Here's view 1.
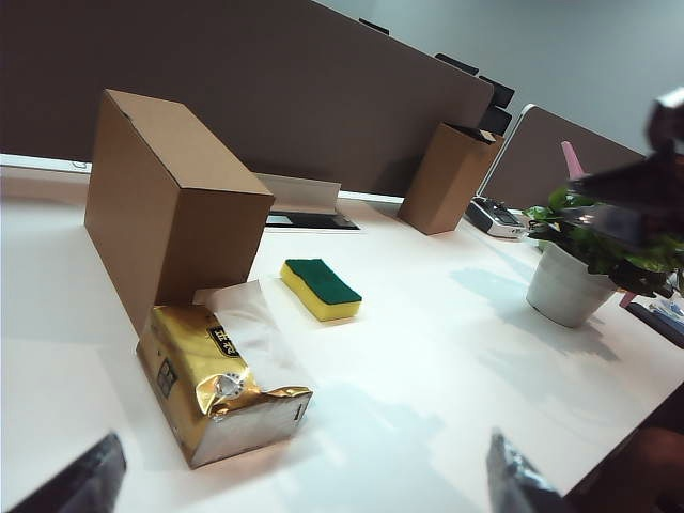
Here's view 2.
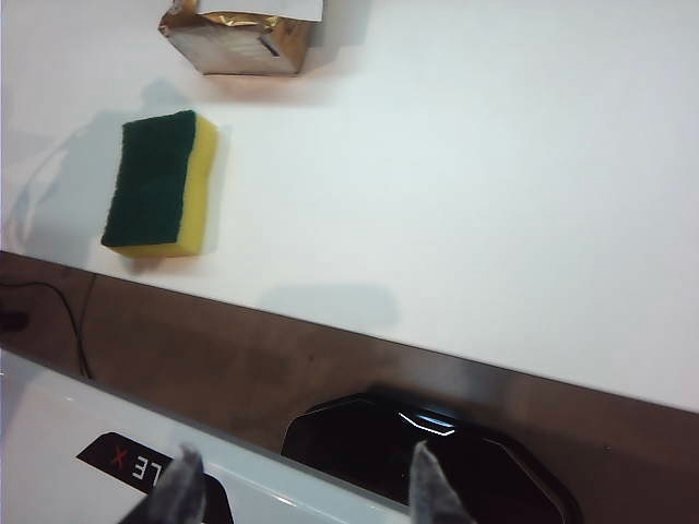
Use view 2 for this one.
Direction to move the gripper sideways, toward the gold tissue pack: left.
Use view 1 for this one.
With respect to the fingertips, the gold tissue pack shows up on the left side of the frame.
